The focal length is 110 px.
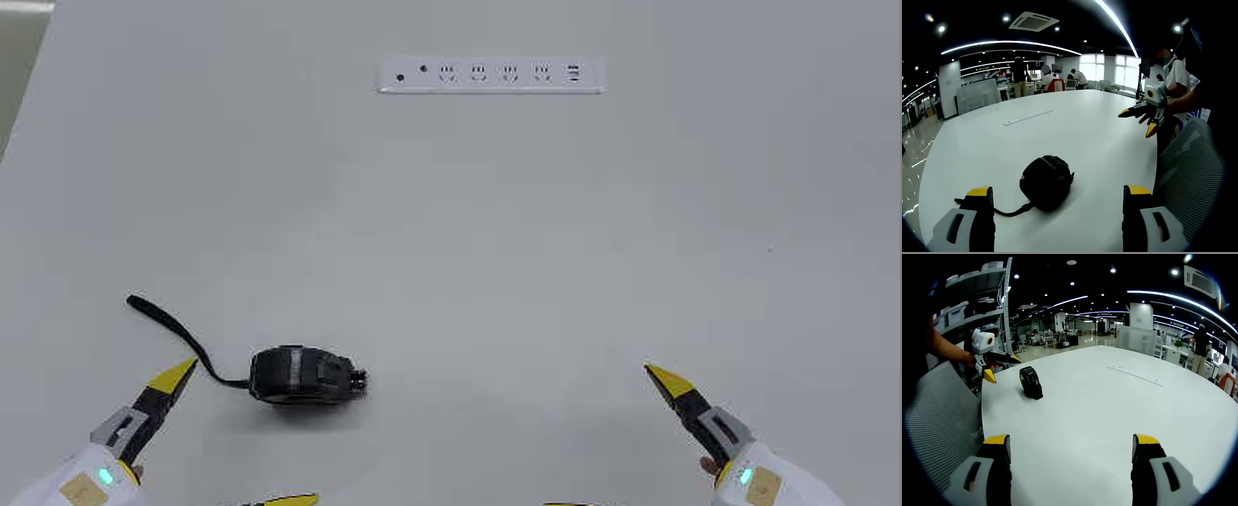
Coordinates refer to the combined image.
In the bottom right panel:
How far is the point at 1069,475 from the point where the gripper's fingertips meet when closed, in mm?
87

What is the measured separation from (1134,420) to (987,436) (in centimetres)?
36.2

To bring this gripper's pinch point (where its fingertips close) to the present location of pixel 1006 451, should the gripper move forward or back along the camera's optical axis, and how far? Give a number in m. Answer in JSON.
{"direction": "back", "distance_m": 0.053}

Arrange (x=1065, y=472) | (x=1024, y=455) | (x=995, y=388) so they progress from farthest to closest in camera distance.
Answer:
(x=995, y=388)
(x=1024, y=455)
(x=1065, y=472)

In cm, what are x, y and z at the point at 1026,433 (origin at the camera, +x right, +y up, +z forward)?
(-9.9, -10.9, 21.2)

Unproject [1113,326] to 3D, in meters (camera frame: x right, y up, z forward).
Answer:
(2.276, 3.117, 5.167)

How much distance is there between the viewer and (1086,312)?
5301mm

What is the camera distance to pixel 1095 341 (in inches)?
185.44

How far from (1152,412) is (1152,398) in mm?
77

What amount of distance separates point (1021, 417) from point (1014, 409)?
0.05 metres

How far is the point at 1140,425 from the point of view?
0.700 feet

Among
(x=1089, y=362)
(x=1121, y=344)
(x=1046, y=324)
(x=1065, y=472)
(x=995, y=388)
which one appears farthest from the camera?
(x=1046, y=324)

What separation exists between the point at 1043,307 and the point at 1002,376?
609.1 centimetres

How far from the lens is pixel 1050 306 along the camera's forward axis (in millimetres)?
4858

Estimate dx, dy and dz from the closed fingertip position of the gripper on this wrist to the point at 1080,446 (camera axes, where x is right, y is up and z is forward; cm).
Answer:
(1.2, -5.7, 6.0)

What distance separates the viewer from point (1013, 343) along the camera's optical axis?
422.6cm

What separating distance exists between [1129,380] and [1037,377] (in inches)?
13.79

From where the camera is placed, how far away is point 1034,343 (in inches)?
205.98

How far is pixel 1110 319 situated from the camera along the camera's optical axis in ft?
16.72

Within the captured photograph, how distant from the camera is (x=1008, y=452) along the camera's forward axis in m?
0.08

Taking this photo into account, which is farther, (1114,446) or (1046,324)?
(1046,324)

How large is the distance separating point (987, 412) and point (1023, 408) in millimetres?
131

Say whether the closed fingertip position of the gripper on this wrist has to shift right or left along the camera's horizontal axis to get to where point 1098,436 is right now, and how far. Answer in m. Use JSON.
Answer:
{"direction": "right", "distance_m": 0.049}

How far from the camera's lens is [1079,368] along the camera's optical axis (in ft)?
1.75

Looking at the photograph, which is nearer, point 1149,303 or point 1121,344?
point 1121,344

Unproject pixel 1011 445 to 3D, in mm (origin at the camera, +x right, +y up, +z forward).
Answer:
(-124, -129, 180)

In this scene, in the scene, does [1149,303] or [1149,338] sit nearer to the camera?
[1149,338]
